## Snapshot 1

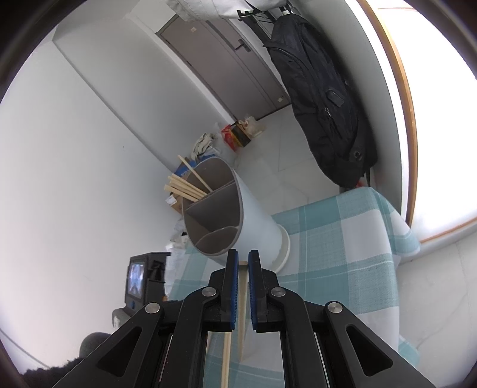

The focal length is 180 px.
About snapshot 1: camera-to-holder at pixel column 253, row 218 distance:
227 millimetres
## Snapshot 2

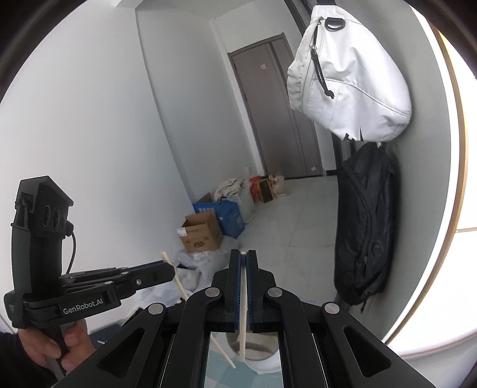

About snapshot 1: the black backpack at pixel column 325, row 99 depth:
287 millimetres
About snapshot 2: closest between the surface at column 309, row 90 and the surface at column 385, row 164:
The surface at column 309, row 90
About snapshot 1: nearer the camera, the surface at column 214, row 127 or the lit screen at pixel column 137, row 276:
The lit screen at pixel column 137, row 276
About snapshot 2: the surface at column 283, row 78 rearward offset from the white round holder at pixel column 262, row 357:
1648 millimetres
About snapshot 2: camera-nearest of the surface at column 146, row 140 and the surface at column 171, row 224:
The surface at column 146, row 140
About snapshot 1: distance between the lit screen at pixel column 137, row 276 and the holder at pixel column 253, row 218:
169 millimetres
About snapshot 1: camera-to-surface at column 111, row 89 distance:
1012 millimetres
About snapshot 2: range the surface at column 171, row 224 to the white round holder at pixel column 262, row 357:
1208 millimetres
